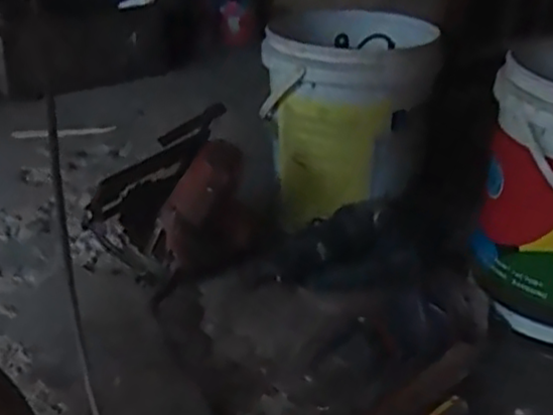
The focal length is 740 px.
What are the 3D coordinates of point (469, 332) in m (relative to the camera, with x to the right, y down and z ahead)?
(0.279, 0.181, 1.048)

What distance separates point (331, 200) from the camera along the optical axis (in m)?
1.25

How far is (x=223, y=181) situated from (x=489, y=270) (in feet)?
1.42

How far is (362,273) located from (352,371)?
0.682 feet

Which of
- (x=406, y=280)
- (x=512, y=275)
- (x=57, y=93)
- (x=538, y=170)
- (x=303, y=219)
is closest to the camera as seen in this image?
(x=538, y=170)

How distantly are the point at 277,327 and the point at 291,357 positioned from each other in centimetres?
6.9

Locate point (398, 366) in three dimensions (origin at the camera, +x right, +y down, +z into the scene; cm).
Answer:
(16.4, 21.4, 98.4)

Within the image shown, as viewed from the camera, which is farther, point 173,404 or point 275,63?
point 275,63

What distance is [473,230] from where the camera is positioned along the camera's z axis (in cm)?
110.0

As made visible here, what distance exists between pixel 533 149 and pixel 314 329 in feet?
1.26

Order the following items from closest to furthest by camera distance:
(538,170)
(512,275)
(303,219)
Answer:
1. (538,170)
2. (512,275)
3. (303,219)

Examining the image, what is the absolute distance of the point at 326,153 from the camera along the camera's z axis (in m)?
1.23

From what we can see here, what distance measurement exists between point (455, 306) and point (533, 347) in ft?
0.43

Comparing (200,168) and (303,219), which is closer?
(200,168)

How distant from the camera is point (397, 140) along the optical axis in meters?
1.19

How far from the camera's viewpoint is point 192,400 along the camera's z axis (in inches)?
37.19

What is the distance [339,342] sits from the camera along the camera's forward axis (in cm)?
97.7

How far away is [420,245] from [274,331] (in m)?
0.27

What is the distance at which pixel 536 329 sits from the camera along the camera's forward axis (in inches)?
40.99

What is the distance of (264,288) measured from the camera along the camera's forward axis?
3.797 feet

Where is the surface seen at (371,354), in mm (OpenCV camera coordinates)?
(129, 200, 997)

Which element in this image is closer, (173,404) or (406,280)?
(173,404)

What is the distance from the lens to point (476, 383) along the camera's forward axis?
0.94 m
